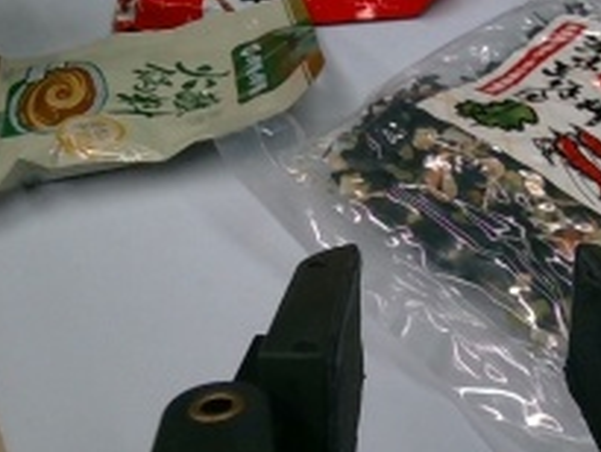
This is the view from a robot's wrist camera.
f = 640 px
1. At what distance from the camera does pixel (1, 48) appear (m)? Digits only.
0.416
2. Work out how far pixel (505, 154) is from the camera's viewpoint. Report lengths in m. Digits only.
0.248
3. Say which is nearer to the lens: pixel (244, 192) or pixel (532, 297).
pixel (532, 297)
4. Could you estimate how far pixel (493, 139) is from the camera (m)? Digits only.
0.254
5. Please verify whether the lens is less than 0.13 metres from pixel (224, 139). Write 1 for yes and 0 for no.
0
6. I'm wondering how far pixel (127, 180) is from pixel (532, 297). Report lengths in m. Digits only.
0.196
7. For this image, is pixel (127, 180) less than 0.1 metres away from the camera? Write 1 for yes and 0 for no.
0
